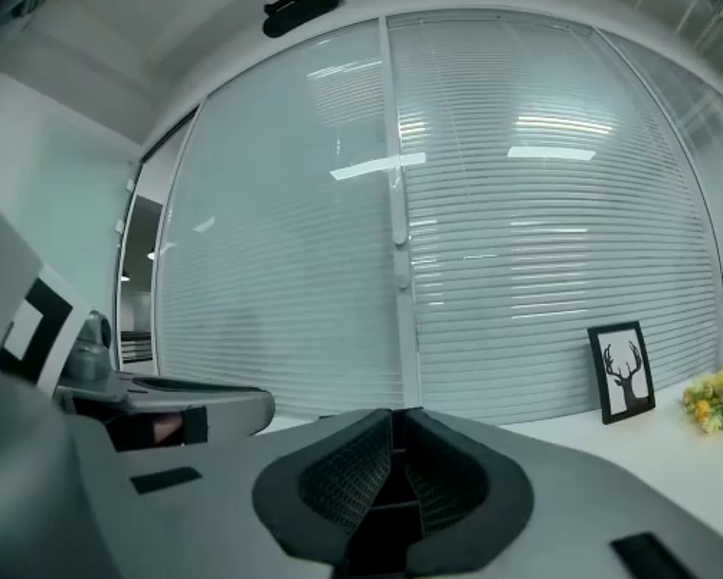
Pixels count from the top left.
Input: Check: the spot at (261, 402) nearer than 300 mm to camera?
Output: yes
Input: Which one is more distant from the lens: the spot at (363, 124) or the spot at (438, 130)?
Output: the spot at (363, 124)
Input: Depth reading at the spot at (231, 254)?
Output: 688 mm
